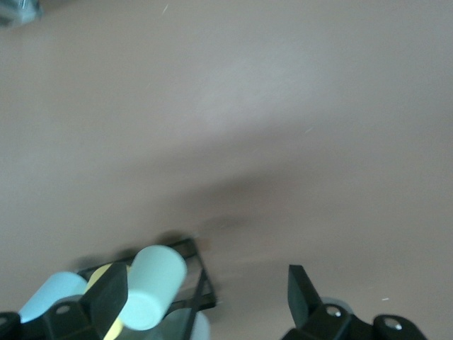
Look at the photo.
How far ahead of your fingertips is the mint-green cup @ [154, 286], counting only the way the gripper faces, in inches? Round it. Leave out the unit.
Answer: 6
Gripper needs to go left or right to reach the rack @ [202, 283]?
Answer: left
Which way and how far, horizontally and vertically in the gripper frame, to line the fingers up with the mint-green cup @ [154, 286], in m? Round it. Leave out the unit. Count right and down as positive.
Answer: (-0.08, 0.10)
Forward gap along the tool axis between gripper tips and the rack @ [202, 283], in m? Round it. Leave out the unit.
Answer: 0.25
